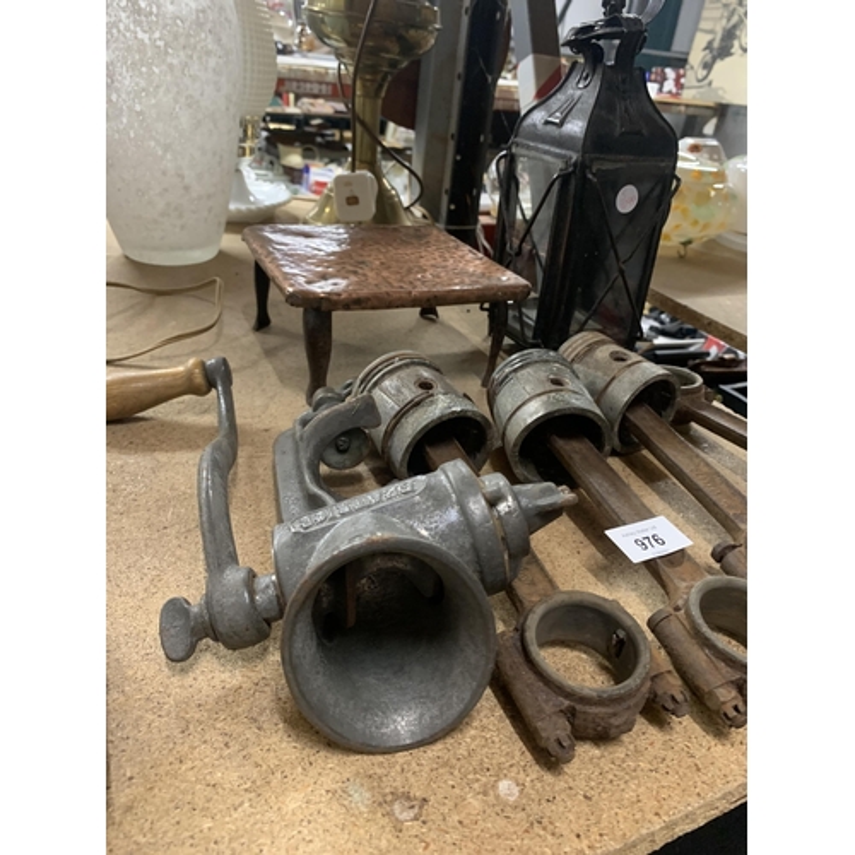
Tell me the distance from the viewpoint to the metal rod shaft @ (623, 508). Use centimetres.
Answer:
~48cm
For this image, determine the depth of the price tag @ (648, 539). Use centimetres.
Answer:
~46cm
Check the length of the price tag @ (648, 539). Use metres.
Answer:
~0.04m
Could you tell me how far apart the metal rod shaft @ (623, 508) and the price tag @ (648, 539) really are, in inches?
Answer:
~1in
